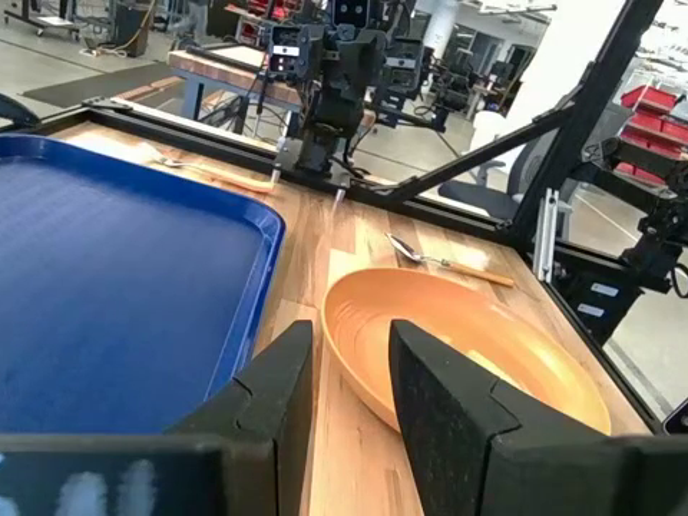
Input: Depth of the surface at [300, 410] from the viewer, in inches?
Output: 3.1 inches.
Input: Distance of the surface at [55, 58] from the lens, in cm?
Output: 414.2 centimetres.
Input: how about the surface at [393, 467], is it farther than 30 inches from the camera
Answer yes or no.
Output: No.
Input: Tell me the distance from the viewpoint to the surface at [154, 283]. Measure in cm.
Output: 40.0 centimetres.
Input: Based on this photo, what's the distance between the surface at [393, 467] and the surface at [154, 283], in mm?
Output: 250 millimetres.
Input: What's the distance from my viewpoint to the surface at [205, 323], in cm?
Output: 37.5 centimetres.
